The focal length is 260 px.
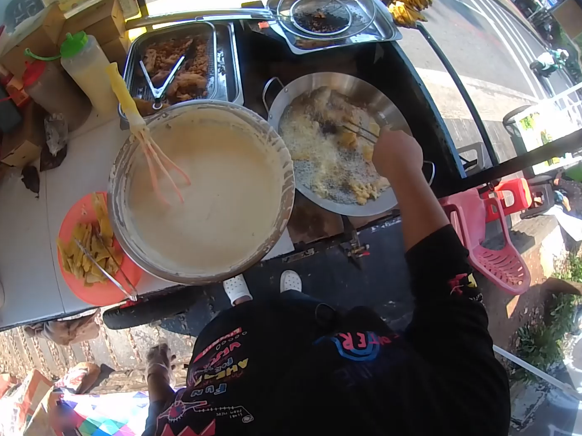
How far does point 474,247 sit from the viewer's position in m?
1.403

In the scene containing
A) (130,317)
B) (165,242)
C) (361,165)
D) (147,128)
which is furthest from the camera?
(130,317)

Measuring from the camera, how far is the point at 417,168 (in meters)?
0.389

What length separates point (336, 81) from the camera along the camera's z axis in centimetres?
58.0

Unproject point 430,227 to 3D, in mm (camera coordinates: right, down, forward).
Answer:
(217, 13, 354)

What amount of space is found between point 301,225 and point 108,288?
0.591m

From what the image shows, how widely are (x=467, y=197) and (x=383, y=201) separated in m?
1.284

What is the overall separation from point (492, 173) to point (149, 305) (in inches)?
50.55

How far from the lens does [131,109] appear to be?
317mm

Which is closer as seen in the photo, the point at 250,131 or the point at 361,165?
the point at 250,131

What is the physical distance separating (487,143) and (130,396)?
1.798 meters

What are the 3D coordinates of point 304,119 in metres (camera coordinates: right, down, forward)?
(0.039, -0.269, 0.665)

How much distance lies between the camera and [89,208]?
387mm

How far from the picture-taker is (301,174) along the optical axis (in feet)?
2.123

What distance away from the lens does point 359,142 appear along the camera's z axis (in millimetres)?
707

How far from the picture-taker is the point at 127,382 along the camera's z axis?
3.174ft

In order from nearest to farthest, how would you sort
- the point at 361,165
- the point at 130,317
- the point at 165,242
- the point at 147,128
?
the point at 147,128 < the point at 165,242 < the point at 361,165 < the point at 130,317

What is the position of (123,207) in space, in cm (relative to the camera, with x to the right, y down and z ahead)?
(-27.1, -2.0, 35.1)

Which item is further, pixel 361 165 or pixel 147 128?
pixel 361 165

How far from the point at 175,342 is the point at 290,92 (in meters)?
1.420

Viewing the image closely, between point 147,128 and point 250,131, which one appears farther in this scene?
point 250,131

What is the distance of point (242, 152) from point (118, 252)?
30.3 cm

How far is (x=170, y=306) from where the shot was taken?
1018 millimetres
